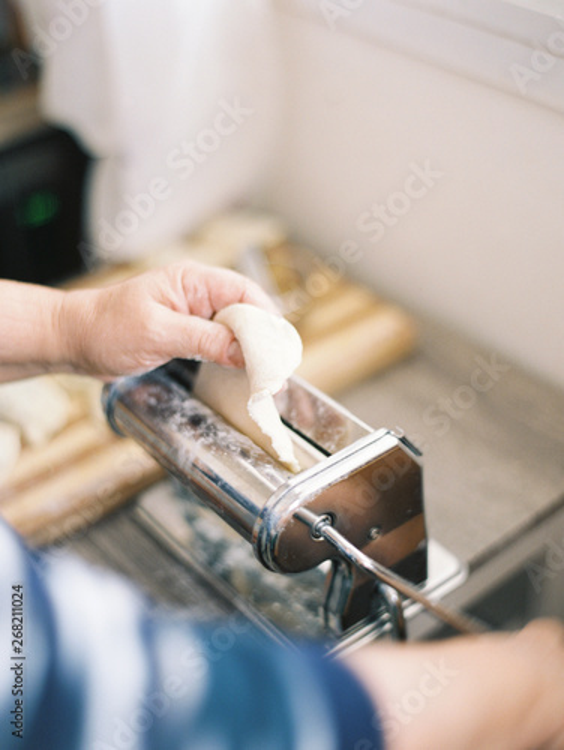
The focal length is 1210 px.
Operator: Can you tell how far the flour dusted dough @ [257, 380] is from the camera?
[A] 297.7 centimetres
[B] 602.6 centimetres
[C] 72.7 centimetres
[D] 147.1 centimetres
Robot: C
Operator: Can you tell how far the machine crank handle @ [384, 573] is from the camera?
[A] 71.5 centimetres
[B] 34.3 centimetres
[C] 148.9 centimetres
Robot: A
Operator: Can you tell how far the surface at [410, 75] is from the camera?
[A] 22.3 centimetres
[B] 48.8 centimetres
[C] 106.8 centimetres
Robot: C
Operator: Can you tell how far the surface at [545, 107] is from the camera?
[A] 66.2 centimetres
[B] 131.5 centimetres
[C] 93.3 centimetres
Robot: C
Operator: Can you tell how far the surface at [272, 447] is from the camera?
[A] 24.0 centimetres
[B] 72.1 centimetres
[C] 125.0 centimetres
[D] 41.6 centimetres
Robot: B
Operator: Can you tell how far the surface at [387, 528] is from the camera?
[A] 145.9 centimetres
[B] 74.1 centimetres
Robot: B
